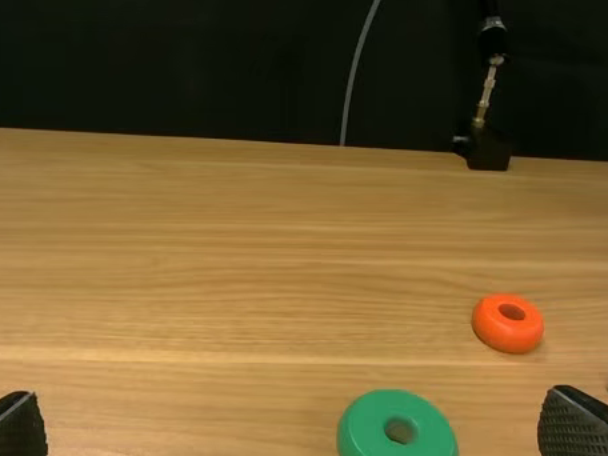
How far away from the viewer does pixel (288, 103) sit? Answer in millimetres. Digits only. 697
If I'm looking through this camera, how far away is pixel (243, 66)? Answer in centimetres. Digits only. 66.7
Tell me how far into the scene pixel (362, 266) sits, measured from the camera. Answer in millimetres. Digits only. 405
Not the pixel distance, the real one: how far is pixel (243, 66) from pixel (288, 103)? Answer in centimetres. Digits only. 7.7
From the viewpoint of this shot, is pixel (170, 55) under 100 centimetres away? Yes
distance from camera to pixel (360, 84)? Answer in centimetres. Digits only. 69.0
